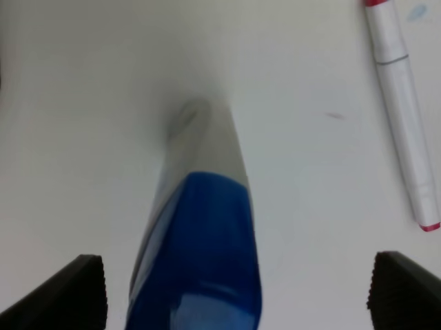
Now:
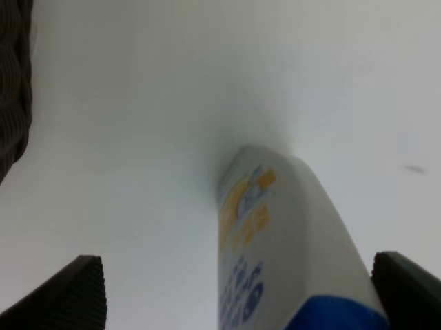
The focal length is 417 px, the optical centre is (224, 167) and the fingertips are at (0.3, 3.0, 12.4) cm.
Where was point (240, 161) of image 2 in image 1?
[184, 112]
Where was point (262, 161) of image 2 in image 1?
[195, 108]
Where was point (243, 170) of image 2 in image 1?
[184, 117]
